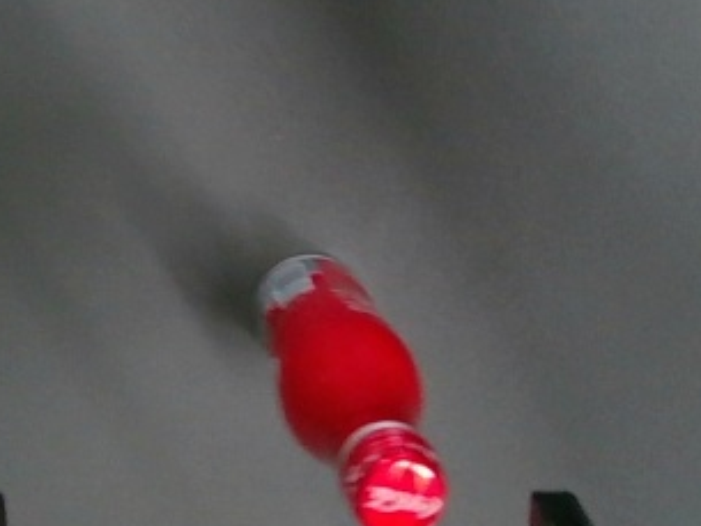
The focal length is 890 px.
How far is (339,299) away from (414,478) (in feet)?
0.352

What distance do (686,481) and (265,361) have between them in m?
0.236

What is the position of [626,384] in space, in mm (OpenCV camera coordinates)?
(139, 61, 459)

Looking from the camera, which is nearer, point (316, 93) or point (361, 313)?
point (361, 313)

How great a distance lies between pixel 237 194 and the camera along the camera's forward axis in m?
0.394

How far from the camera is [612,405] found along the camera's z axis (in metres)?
0.460

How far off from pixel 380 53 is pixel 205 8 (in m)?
0.080

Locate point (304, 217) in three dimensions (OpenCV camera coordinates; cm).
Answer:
(-2.1, -2.1, 40.3)

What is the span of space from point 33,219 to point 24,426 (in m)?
0.095

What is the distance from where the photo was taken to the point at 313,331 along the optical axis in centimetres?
31.5

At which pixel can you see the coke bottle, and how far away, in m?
(345,391), 0.286 m

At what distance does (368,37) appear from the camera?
39.0 centimetres

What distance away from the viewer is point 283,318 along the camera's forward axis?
13.59 inches

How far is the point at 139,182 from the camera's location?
38.4cm

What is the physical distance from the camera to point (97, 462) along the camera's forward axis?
41.0 cm

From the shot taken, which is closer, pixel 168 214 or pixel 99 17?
pixel 99 17

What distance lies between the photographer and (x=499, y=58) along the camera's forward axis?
0.406 metres
